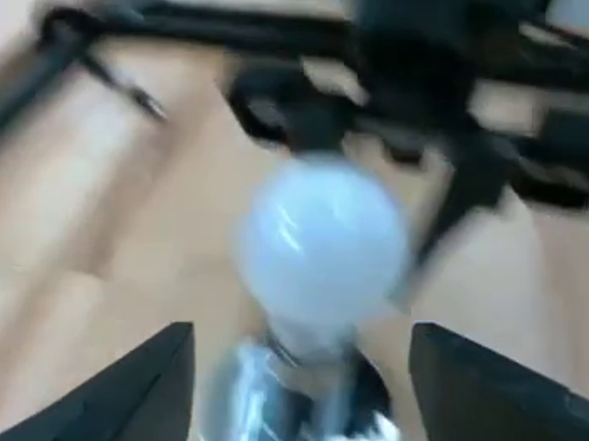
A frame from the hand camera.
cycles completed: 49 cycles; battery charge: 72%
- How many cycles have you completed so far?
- 49 cycles
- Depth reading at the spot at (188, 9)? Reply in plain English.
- Relative to the camera, the spot at (188, 9) sits at a depth of 607 mm.
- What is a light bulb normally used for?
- It's used to give light when powered.
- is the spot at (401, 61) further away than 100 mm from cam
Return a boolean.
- True
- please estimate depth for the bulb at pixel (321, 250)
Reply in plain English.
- The range from the camera to the bulb at pixel (321, 250) is 168 mm.
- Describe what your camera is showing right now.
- It's a blurry close-up of a round white bulb-like object above something shiny and metallic, with dark bars across the top, black gripper fingers at the lower corners and a light wood-toned surface behind.
